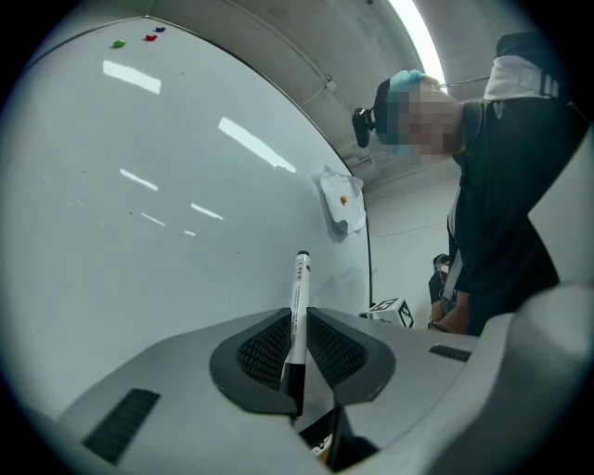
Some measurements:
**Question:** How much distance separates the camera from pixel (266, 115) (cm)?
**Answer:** roughly 26.6cm

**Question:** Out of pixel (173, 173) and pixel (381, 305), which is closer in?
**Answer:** pixel (173, 173)

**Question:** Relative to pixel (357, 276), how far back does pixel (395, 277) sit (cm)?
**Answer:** roughly 107.3cm

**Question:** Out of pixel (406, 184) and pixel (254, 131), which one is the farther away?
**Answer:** pixel (406, 184)

